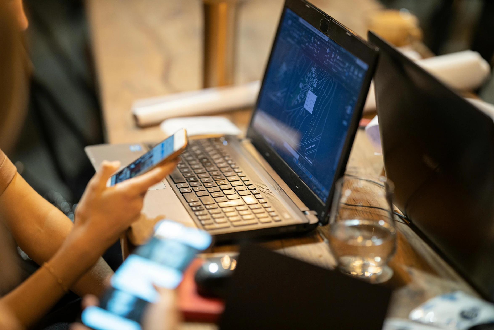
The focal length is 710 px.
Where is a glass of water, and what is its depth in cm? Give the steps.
Pixel: (363, 227)
Edges: (360, 177), (367, 280)
Size in the image = sqrt((367 - 360)^2 + (280 - 177)^2) = 103 px
True size ≈ 12.2 cm
Depth = focal length * true size / size in the image = 710 * 12.2 / 103 = 84.1 cm
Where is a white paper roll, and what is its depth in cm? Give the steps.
Pixel: (194, 103)
Edges: (133, 113), (258, 92)
Size in the image = sqrt((258 - 133)^2 + (113 - 92)^2) = 127 px
True size ≈ 23.2 cm
Depth = focal length * true size / size in the image = 710 * 23.2 / 127 = 129.7 cm
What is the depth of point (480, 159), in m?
0.794
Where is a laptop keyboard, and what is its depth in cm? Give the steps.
Pixel: (219, 188)
Edges: (181, 154), (267, 224)
Size in the image = sqrt((267 - 181)^2 + (224 - 154)^2) = 111 px
True size ≈ 15.4 cm
Depth = focal length * true size / size in the image = 710 * 15.4 / 111 = 98.5 cm
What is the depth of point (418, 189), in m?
0.912
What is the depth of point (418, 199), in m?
0.920
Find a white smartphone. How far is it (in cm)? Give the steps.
Pixel: (152, 158)
Edges: (107, 185), (186, 137)
Size in the image = sqrt((186 - 107)^2 + (185 - 137)^2) = 92 px
True size ≈ 12.0 cm
Depth = focal length * true size / size in the image = 710 * 12.0 / 92 = 92.6 cm
